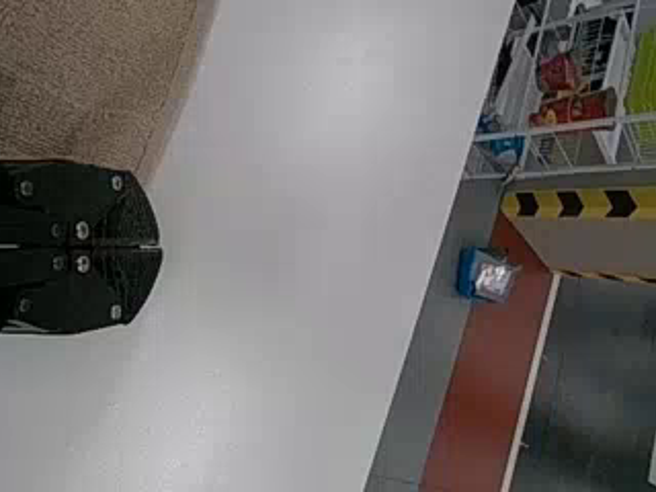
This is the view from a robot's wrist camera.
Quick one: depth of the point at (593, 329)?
Approx. 3.4 m
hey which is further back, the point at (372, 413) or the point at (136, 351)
The point at (372, 413)
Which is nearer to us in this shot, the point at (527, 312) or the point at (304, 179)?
The point at (304, 179)
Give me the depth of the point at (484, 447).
Approx. 2.3 m
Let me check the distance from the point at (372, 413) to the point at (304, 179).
Approx. 0.2 m
